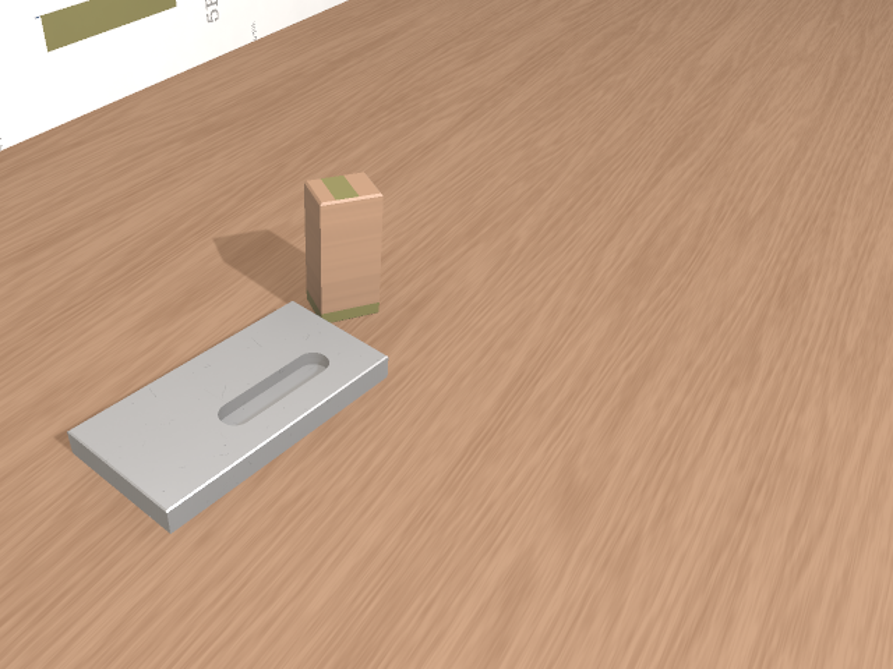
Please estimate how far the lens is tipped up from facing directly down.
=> 52°.
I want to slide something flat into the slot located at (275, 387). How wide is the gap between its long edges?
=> 1cm.
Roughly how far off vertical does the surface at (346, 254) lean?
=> 0°.
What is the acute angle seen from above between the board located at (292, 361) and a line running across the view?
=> 52°.
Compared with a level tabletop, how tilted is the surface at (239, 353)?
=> 0°.
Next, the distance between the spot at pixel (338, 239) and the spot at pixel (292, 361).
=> 5cm.
